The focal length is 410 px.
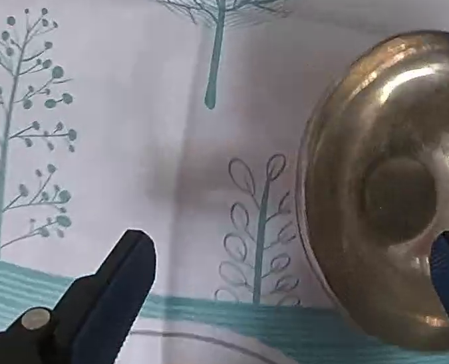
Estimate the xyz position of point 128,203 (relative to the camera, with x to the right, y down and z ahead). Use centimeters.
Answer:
(-4.3, 1.0, 18.0)

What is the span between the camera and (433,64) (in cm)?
12.9

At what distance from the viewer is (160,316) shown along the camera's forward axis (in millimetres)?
176

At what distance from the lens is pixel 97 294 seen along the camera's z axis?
0.087m

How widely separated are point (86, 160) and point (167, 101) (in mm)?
46

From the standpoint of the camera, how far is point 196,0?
0.634 feet

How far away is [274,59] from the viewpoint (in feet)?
0.633

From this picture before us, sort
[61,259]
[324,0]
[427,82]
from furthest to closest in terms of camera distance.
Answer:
[324,0], [61,259], [427,82]

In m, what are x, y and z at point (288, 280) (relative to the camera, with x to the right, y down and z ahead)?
(0.028, 0.045, 0.182)

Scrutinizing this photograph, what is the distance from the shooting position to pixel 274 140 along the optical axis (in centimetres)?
18.8

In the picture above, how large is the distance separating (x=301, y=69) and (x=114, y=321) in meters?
0.150

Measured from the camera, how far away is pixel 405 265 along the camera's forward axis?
0.146 m

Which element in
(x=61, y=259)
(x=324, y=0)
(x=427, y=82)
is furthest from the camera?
(x=324, y=0)

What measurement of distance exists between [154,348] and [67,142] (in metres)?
0.101

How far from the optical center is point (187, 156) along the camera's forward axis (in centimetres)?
18.5

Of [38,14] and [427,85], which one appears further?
[38,14]

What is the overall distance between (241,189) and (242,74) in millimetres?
55

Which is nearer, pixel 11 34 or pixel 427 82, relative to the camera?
pixel 427 82

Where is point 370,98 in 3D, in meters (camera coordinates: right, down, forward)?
(0.049, -0.028, 0.129)

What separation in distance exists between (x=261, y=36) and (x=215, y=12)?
0.088 ft

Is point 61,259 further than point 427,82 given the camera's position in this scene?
Yes

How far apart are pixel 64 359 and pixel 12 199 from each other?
12.7cm
